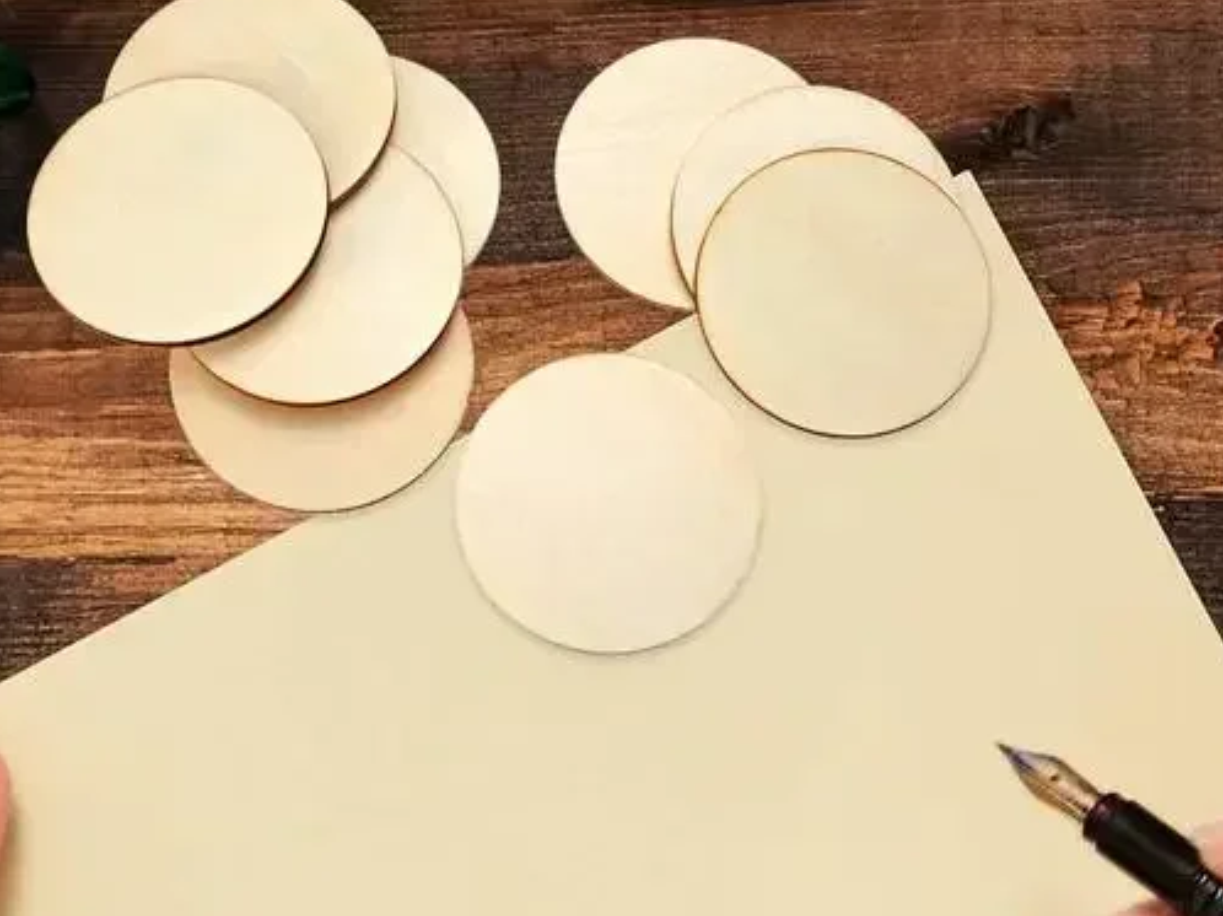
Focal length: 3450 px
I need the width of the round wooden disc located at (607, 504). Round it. 5 cm
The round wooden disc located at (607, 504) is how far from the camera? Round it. 56 cm
